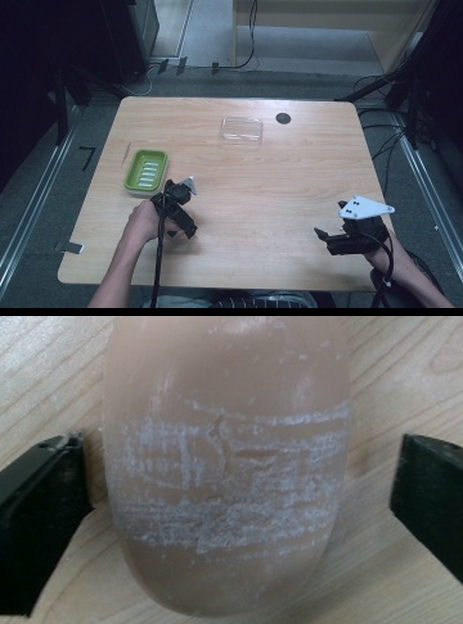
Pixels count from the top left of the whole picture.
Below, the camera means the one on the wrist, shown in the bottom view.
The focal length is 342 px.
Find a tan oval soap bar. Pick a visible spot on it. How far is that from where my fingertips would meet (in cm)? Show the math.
Where the fingertips would meet: pixel (233, 466), depth ≈ 11.4 cm
Tan oval soap bar: pixel (225, 434), depth ≈ 6.3 cm
Ahead = object depth - fingertip depth = 6.3 - 11.4 = -5.1 cm
Right of the fingertips ≈ -0.6 cm
Down from the fingertips ≈ -0.9 cm
Straight-line distance = sqrt(ahead^2 + right^2 + down^2) = sqrt((-5.1)^2 + (-0.6)^2 + (-0.9)^2) = 5.2 cm
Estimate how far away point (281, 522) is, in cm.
7.0
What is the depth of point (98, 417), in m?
0.092
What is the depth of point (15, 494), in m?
0.061
